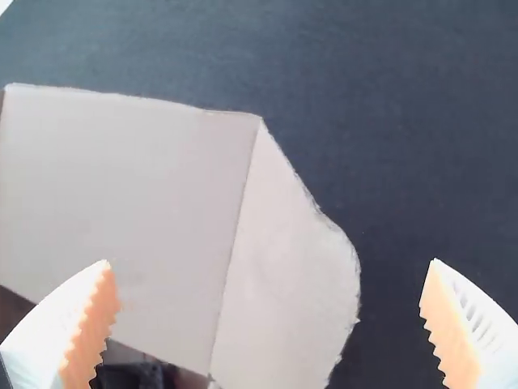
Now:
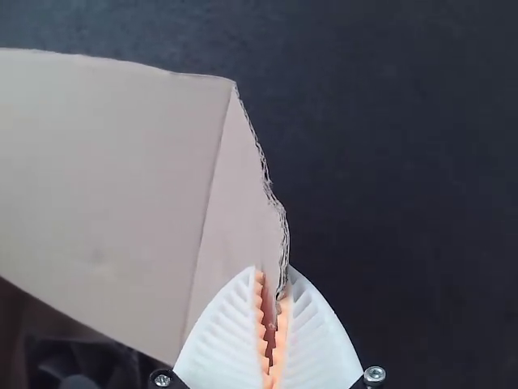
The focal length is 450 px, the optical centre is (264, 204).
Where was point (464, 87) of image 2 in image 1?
[455, 119]
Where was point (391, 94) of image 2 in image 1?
[389, 131]
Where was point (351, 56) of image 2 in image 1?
[351, 97]
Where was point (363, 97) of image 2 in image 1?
[364, 135]
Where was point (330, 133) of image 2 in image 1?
[335, 170]
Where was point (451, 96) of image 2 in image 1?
[443, 129]
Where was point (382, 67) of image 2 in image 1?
[379, 107]
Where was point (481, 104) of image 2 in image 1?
[471, 135]
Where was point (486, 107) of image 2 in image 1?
[476, 137]
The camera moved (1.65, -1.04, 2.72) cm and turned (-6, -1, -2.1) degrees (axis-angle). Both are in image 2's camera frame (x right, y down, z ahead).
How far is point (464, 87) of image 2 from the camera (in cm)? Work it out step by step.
Match in image 1: (455, 119)
Lens distortion: too large to triangulate
Depth ≈ 32.7 cm
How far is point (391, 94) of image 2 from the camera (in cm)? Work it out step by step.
Match in image 1: (389, 131)
Lens distortion: too large to triangulate
Depth ≈ 33.0 cm
